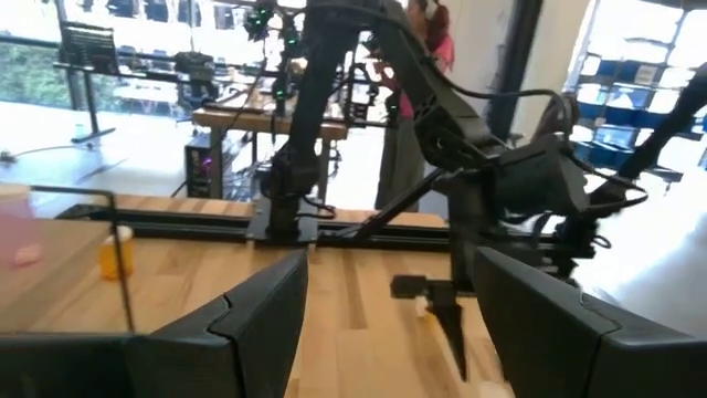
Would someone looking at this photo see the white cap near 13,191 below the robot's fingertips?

No.

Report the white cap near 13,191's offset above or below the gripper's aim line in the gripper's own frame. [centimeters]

The gripper's vertical error to the white cap near 13,191, expressed in its own frame, is 2.6 cm down.

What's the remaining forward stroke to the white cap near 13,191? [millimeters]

About 149 mm.

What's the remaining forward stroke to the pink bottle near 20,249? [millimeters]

About 151 mm.

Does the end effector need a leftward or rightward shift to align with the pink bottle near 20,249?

I'm going with left.

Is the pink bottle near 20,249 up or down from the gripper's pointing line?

To aim directly at the pink bottle near 20,249, the end effector must shift, in its own frame, down.

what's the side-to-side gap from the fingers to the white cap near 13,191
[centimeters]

Roughly 26.2 cm to the left for the white cap near 13,191.

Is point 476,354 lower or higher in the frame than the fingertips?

Point 476,354 is lower in the frame.

